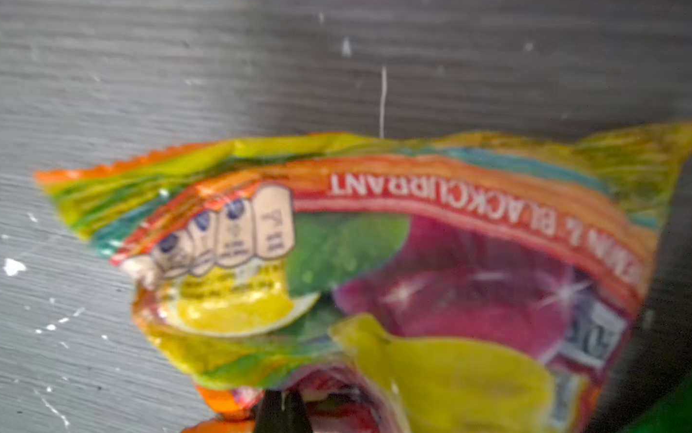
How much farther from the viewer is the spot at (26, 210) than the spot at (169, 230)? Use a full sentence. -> Relative to the spot at (169, 230), the spot at (26, 210) is further back by 44 millimeters.
